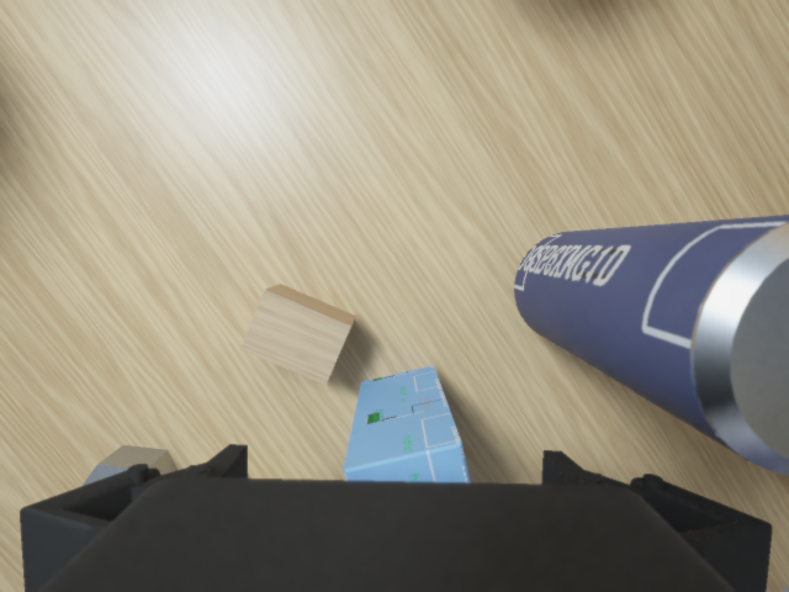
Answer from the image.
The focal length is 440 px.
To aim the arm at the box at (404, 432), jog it 0.1 inches right and 0.3 inches up.
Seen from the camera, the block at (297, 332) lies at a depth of 7.4 inches.
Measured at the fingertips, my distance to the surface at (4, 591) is 9.7 inches.
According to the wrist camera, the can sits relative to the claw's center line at 2.1 inches up.
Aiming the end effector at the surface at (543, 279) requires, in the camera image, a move up.
